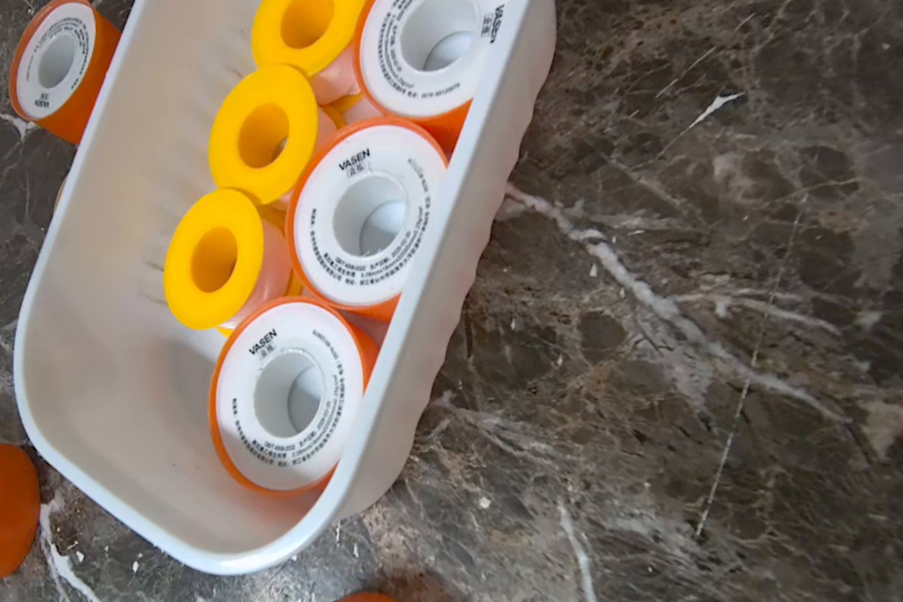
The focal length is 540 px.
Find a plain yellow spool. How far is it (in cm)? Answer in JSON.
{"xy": [263, 141], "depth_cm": 24.7}
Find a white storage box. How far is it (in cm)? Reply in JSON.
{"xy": [112, 371], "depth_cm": 24.7}
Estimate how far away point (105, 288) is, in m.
0.24
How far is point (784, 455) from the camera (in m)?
0.17
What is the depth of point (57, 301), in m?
0.23
